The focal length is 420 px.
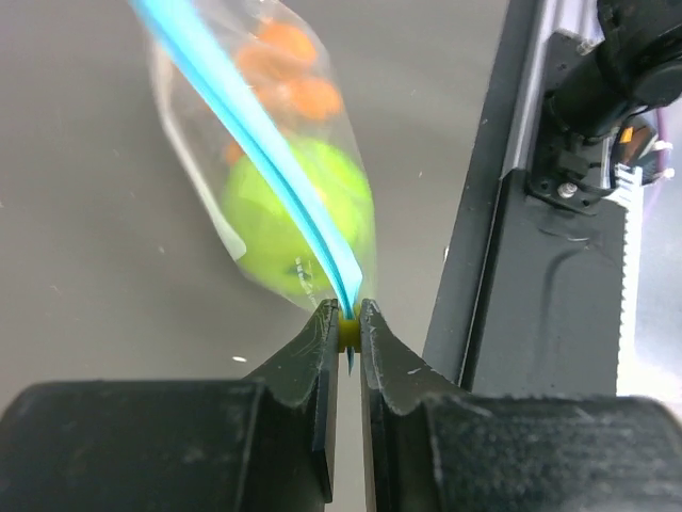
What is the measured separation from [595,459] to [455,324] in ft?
0.977

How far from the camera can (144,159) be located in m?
0.293

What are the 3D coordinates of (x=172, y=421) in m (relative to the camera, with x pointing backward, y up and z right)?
(-0.032, -0.013, -0.014)

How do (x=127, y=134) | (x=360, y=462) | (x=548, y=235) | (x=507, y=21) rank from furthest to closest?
(x=507, y=21)
(x=548, y=235)
(x=127, y=134)
(x=360, y=462)

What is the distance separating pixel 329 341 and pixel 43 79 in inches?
12.51

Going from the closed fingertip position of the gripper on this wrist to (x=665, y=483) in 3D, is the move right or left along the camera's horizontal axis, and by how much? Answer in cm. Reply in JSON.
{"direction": "right", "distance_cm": 2.2}

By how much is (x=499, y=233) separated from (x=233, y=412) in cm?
33.5

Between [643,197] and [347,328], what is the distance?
15.20 inches

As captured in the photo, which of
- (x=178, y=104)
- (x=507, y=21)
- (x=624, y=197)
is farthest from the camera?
(x=507, y=21)

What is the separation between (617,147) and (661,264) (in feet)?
0.379

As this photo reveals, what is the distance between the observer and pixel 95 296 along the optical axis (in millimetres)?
260

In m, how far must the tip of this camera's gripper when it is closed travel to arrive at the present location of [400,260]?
0.171

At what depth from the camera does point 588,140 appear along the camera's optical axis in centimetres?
37.3

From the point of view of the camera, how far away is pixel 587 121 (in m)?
0.352

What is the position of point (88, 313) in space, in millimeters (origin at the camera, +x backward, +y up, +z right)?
(-256, -35, -160)

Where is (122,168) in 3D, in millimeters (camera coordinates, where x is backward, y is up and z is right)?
(-288, 62, -156)

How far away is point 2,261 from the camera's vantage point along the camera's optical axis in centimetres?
25.4

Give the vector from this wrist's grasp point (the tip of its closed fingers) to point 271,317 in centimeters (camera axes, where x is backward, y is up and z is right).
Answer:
(-13.2, -2.2, -5.2)

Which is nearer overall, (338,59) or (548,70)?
(338,59)

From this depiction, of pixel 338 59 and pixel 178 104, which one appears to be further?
pixel 338 59

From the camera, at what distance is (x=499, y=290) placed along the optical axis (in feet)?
1.062

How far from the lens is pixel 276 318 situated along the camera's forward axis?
0.282 m

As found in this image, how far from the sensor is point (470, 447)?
32 mm

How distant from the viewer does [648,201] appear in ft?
1.273

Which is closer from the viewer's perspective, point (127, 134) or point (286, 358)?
point (286, 358)

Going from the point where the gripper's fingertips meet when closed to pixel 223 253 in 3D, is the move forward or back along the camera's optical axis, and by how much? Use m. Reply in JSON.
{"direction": "forward", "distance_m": 0.137}

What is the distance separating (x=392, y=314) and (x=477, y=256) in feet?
0.309
